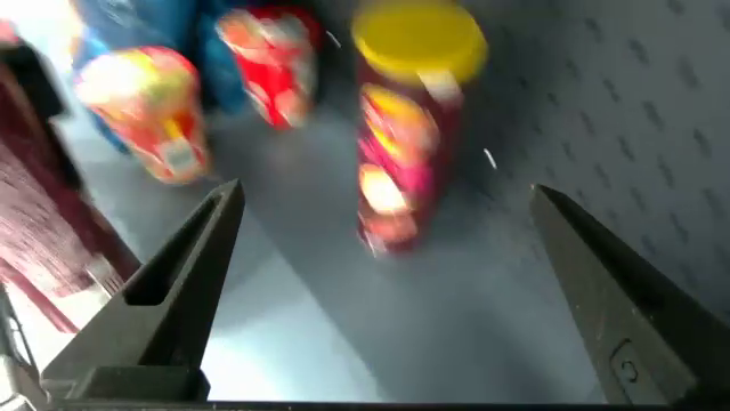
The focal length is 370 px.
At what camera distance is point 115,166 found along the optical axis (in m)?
0.402

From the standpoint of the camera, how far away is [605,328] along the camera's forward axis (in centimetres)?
8.5

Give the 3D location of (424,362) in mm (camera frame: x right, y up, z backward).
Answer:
(50, -129, -304)

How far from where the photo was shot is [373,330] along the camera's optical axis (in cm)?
32.0

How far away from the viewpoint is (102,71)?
1.078 ft

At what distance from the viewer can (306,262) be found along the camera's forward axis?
0.356 metres

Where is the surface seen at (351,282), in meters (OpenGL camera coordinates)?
(-0.011, -0.072, -0.346)

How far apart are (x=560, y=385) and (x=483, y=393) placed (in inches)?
2.47

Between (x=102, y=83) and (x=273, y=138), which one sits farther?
(x=273, y=138)

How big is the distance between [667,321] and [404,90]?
0.157 meters

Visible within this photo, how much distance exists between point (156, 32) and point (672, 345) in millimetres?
456

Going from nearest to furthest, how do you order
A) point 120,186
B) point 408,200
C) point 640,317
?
point 640,317 < point 408,200 < point 120,186

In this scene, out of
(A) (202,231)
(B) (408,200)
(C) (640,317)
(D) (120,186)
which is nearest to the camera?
(C) (640,317)

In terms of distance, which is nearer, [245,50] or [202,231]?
[202,231]

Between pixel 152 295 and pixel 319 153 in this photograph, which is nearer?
pixel 152 295

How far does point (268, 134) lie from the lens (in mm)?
436

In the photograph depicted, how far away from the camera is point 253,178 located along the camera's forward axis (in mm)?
403

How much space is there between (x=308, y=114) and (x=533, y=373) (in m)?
0.352

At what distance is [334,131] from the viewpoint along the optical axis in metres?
0.438

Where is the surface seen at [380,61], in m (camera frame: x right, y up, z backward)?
(0.009, 0.073, -0.190)

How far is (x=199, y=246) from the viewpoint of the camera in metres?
0.090

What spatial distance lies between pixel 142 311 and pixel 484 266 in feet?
1.050

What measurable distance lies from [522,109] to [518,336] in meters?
0.187
